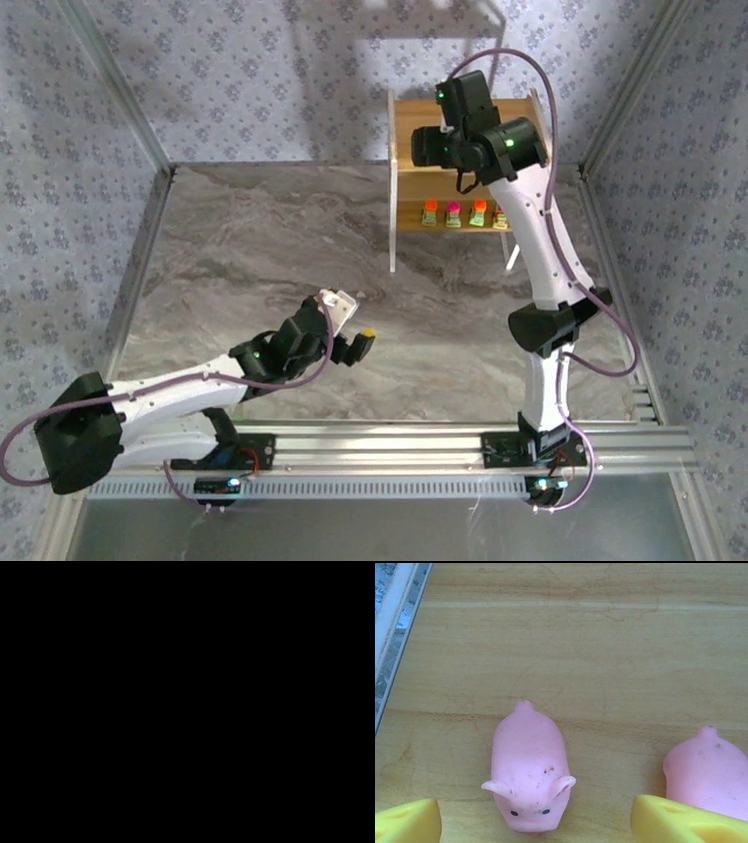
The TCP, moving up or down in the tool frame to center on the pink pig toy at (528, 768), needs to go 0.7 cm up.
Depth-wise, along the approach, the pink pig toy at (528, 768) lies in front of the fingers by 1.3 cm.
